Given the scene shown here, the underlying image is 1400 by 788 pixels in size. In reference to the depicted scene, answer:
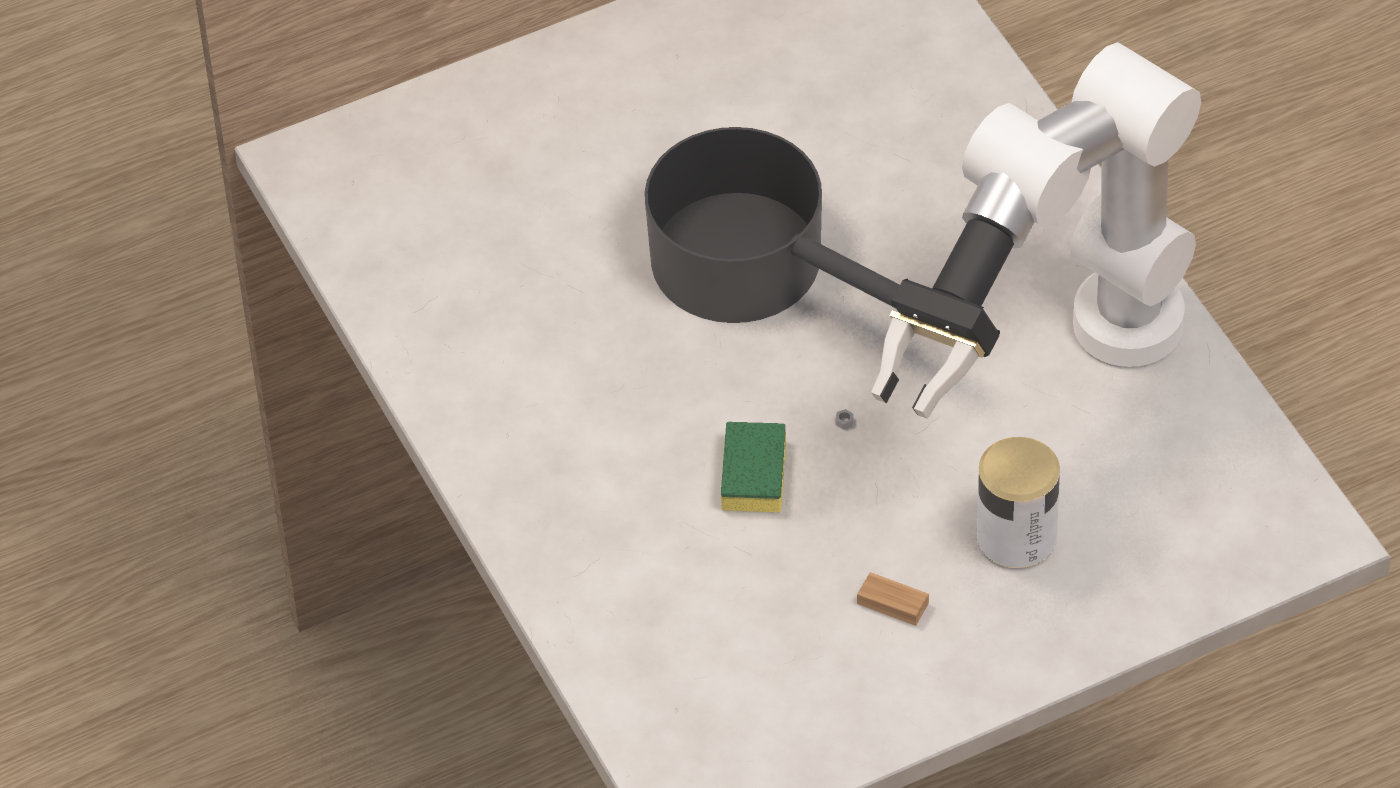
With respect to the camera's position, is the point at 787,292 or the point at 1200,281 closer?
the point at 787,292

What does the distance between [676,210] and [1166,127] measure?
0.591 meters

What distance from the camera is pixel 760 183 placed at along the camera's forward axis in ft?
15.992

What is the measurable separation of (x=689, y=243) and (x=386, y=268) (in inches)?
11.63

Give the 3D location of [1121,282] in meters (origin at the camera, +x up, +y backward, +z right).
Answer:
(0.104, -4.661, 0.394)

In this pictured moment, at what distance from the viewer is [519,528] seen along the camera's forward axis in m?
4.647

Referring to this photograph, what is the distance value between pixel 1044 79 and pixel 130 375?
46.02 inches

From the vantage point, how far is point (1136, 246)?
4635 mm

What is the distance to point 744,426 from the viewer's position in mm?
4679

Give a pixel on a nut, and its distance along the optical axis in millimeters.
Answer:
(844, 415), 4715 millimeters

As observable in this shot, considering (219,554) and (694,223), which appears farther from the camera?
(219,554)

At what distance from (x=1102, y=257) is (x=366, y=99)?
0.798 meters

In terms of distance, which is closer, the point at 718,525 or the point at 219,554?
the point at 718,525

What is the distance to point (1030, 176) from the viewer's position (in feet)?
14.698

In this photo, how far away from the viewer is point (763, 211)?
487.5 cm

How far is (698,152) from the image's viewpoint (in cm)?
483.6

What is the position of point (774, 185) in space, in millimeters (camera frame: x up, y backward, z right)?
(203, -4868, 73)

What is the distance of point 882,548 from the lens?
15.158ft

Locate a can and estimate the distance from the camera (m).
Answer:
(1018, 502), 4.519 m
